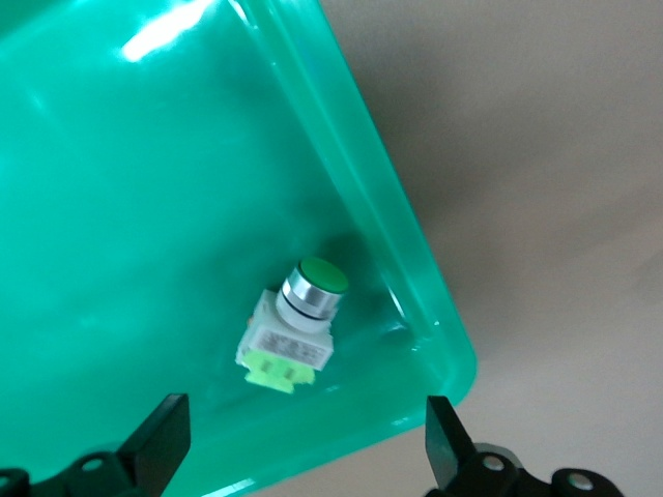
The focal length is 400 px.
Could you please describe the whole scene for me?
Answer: A shiny green tray with a rounded corner sits on a plain greyish-beige surface, and a small push-button switch with a green cap lies inside it. Two black gripper fingers reach in from the bottom edge of the photo.
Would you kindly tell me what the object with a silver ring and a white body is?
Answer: A push-button switch
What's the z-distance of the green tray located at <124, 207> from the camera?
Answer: Around 17.7 cm.
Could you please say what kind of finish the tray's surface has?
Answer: Smooth and glossy
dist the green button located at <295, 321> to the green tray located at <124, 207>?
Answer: Around 9.1 cm.
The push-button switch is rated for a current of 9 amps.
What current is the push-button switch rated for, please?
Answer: 9 amps
